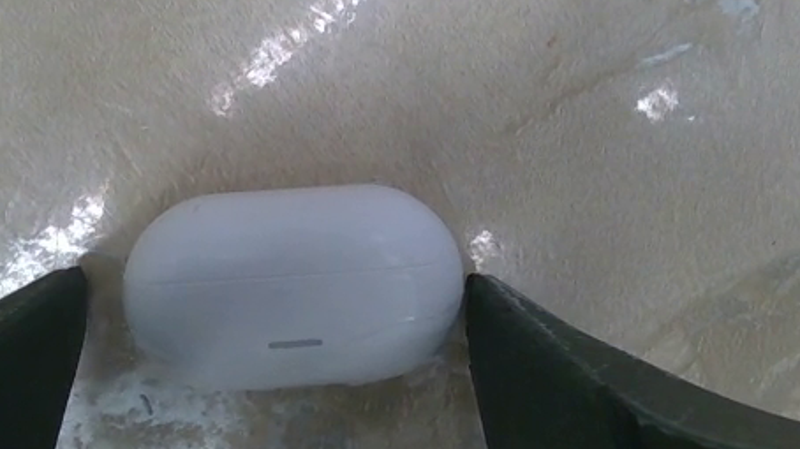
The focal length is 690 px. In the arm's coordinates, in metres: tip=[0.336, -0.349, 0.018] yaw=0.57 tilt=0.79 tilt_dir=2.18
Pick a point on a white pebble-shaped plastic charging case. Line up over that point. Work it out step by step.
White pebble-shaped plastic charging case: pixel (309, 286)
Going straight down, the gripper lands at: (272, 286)
Error right in the image ≈ 0.009 m
Error up in the image ≈ 0.005 m
Image right, in the arm's axes = (cos(yaw), sin(yaw)) = (cos(0.57), sin(0.57)) = (0.842, 0.540)
Image up, in the arm's axes = (-sin(yaw), cos(yaw)) = (-0.540, 0.842)
Move = error right · image right + error up · image up = 0.009 · (0.842, 0.540) + 0.005 · (-0.540, 0.842) = (0.005, 0.009) m
Target = tip + move = (0.336, -0.349) + (0.005, 0.009) = (0.341, -0.340) m
Length of the move = √(0.005² + 0.009²) = 0.010 m
Lined up before moving (within 0.02 m)? 0.010 < 0.02, so yes
